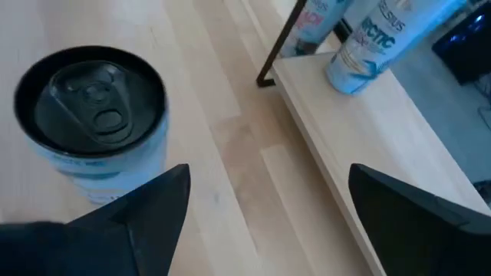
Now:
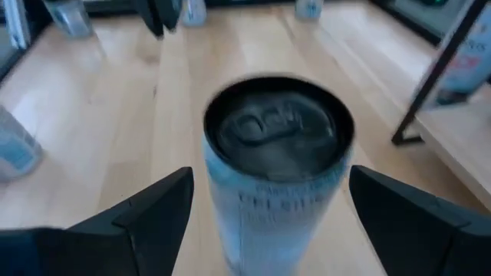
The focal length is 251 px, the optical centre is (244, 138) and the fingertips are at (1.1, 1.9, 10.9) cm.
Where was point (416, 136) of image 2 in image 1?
[272, 79]
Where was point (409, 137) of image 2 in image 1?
[267, 78]
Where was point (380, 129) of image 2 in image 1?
[250, 70]
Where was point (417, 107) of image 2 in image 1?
[275, 55]
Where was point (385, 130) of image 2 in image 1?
[253, 71]
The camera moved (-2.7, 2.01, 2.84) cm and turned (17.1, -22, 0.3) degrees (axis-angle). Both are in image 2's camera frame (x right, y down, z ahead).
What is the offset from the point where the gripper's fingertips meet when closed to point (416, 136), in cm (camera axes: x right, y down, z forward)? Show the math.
In image 1: (272, 79)
Lens distortion: small
Corrected for the turn = (272, 79) rotated by (-17.1, 22, -0.3) degrees = (378, 153)
Disparity in x = 378 - 416 = -38 px
Pixels from centre = 378 - 244 = 134 px
Depth = (focal length * move right - pixels from centre * move ahead) / disparity = (251 * (-2.7) - 134 * 2.84) / (-38) = (-677.7 - 380.56) / (-38) = -1058.26 / (-38) = 27.8 cm
Right of the camera: about 19.4 cm
Down from the camera: about -0.2 cm
From the fingertips = (right, down, depth) - fingertips = (19.4, -0.2, 27.8) - (1.1, 1.9, 10.9) = (18.3, -2.1, 16.9) cm
If I closed now, would that point be between the fingertips? no
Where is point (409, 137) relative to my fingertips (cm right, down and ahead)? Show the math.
In image 1: (267, 78)
Lens distortion: small
Corrected for the turn = (267, 78) rotated by (-17.1, 22, -0.3) degrees = (372, 152)
Disparity in x = 372 - 409 = -37 px
Pixels from centre = 372 - 244 = 128 px
Depth = (focal length * move right - pixels from centre * move ahead) / disparity = (251 * (-2.7) - 128 * 2.84) / (-37) = (-677.7 - 363.52) / (-37) = -1041.22 / (-37) = 28.1 cm
Right of the camera: about 18.7 cm
Down from the camera: about -0.1 cm
From the fingertips = (right, down, depth) - fingertips = (18.7, -0.1, 28.1) - (1.1, 1.9, 10.9) = (17.6, -2.0, 17.2) cm
If I closed now, would that point be between the fingertips? no
